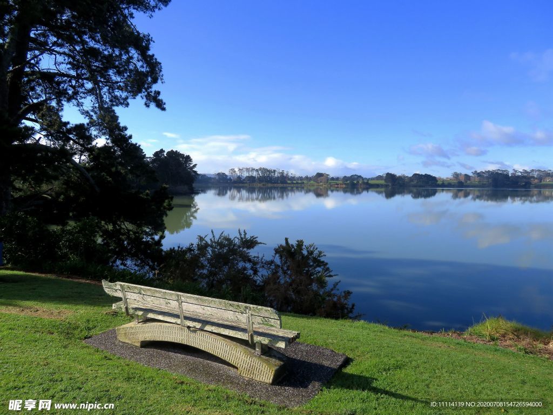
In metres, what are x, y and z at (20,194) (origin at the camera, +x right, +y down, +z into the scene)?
(-10.44, -0.52, 14.80)

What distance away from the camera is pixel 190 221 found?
28.3 metres

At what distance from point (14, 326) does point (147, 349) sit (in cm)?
195

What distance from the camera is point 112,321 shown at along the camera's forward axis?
5598mm

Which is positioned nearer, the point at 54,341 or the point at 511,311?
the point at 54,341

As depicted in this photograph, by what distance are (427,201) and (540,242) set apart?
36.5 m

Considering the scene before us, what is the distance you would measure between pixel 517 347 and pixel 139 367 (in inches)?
261

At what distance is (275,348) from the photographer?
4.57 meters

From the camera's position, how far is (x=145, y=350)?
4.59 metres

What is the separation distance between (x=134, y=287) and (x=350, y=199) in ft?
214

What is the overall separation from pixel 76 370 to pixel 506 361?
590 cm

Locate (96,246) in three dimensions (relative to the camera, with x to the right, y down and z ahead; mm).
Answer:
(-5305, 1141, 10703)

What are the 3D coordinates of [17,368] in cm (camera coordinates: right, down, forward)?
(-263, 164, 368)

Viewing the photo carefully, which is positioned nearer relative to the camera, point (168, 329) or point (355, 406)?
point (355, 406)

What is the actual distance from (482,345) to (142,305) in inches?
235

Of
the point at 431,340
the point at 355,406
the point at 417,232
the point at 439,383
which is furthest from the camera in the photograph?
the point at 417,232

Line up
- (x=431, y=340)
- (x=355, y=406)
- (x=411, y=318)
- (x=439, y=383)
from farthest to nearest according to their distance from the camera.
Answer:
(x=411, y=318)
(x=431, y=340)
(x=439, y=383)
(x=355, y=406)

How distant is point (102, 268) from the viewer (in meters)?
9.79

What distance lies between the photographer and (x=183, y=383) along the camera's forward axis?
12.4ft

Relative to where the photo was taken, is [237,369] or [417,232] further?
[417,232]

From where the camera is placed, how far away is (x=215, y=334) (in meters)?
4.42

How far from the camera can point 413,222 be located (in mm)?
30875

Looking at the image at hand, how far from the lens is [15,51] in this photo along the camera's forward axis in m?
11.7
